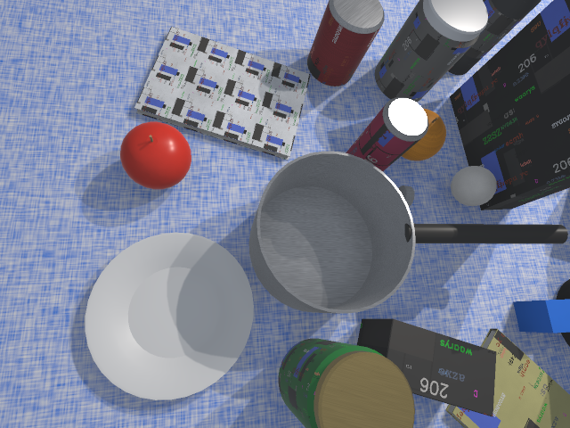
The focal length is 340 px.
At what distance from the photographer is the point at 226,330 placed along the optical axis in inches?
14.74

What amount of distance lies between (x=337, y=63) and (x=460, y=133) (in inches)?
9.15

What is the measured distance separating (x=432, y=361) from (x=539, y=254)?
0.961 feet

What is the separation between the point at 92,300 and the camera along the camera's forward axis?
1.144 ft

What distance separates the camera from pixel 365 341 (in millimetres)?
389

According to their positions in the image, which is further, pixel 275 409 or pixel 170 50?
pixel 170 50

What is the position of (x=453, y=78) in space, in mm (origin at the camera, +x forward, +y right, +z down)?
(573, 285, -229)

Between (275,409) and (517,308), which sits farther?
(517,308)

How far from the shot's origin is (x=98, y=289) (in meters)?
0.353

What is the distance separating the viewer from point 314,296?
412mm

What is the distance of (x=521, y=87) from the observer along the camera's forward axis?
432mm

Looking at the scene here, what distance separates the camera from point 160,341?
1.191 ft

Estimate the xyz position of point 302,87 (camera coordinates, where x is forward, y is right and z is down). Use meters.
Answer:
(0.488, 0.025, -0.181)

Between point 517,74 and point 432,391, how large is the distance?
1.311ft

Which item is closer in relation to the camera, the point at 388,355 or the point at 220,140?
the point at 388,355

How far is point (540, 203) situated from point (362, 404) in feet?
1.540

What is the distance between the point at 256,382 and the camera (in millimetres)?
375

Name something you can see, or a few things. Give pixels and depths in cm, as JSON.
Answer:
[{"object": "book", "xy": [224, 94], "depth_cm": 45.8}, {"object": "pot", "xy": [351, 234], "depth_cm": 44.5}, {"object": "ball", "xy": [473, 185], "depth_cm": 45.4}, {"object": "jar", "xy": [345, 387], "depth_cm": 25.4}]
